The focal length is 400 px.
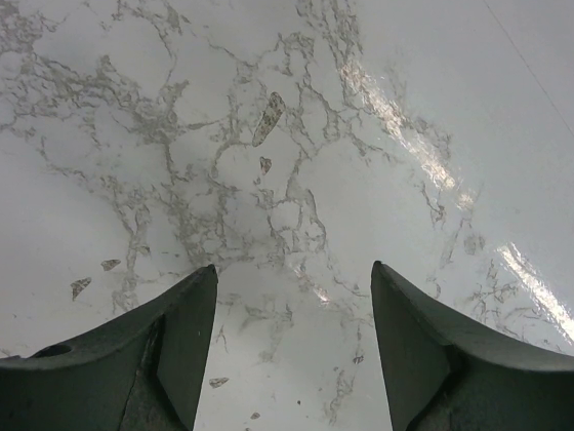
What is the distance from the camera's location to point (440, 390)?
7.7cm

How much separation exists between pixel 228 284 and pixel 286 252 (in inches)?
1.39

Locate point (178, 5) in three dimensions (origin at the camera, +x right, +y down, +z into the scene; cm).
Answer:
(-4.7, -9.0, 17.5)

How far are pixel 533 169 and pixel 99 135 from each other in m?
0.22

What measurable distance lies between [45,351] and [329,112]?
0.16 meters

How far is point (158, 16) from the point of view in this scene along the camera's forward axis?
17.5 cm

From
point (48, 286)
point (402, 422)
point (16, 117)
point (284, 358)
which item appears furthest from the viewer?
point (284, 358)

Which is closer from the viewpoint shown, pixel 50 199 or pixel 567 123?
pixel 50 199

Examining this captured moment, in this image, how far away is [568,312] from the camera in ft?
0.81

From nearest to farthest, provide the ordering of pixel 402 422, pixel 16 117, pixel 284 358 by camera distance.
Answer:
pixel 402 422 → pixel 16 117 → pixel 284 358

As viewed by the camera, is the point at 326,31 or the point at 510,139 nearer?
the point at 326,31

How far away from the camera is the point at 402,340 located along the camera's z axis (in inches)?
4.14

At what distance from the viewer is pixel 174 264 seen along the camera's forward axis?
206 millimetres

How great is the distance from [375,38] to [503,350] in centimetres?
16.0

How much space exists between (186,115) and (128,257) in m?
0.08

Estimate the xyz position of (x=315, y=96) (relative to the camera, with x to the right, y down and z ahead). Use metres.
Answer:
(0.013, -0.056, 0.193)

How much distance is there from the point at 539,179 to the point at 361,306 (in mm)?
122

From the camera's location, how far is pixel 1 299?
0.20 metres

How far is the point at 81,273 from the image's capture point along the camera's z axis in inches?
7.94

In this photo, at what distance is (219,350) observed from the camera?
0.22m

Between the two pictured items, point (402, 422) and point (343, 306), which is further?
point (343, 306)

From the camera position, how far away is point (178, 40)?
17.9 cm

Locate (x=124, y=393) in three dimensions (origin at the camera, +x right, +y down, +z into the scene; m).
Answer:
(-0.029, 0.031, 0.070)
